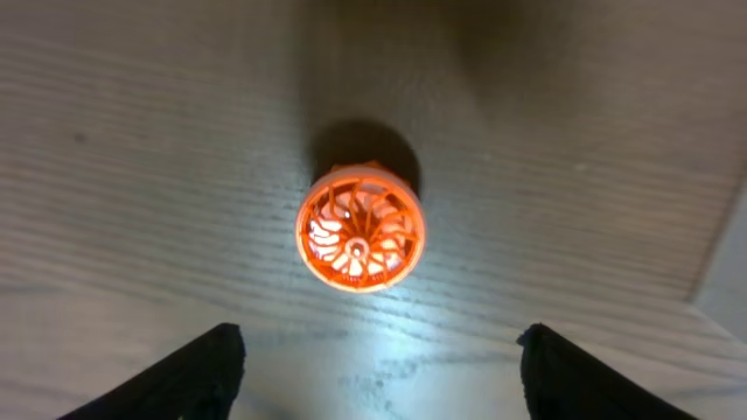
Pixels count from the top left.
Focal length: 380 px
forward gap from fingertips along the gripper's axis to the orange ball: 5.5 cm
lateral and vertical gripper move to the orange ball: left by 0.5 cm, up by 0.4 cm
